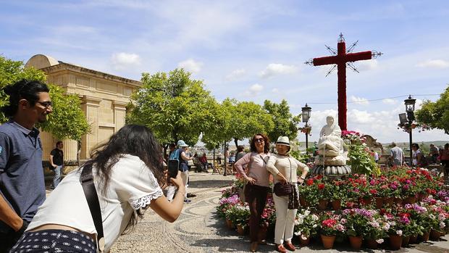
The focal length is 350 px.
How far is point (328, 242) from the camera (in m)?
5.914
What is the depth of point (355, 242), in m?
5.871
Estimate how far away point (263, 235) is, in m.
6.250
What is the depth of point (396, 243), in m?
5.922
